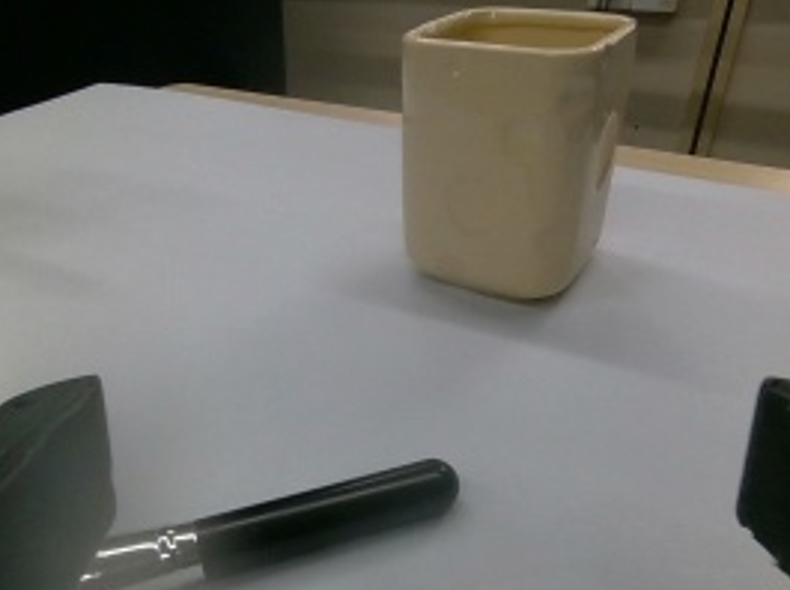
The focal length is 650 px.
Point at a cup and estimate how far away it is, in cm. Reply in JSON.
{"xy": [514, 73], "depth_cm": 23.6}
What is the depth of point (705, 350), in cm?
26.2
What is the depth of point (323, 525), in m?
0.19
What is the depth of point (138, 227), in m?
0.38
